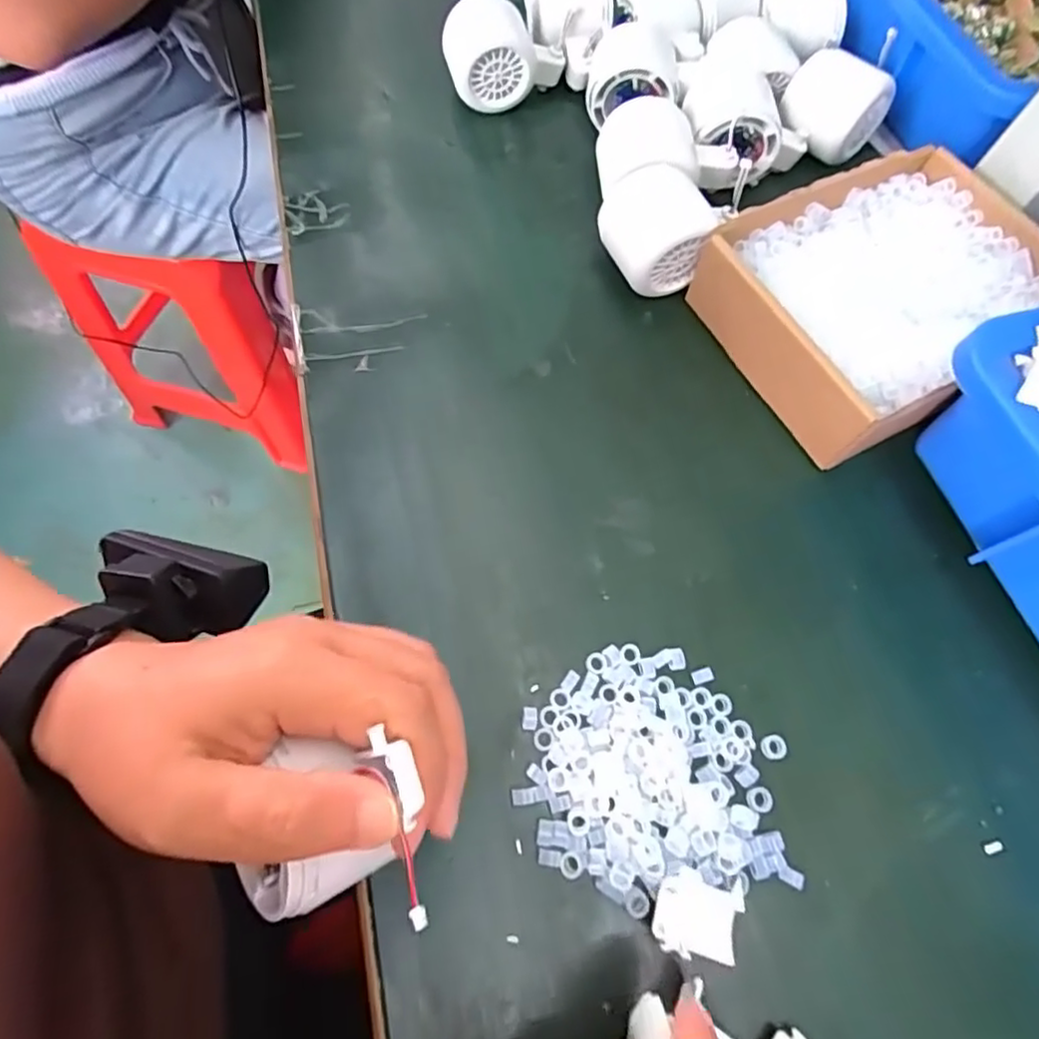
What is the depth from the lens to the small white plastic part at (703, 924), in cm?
23.2
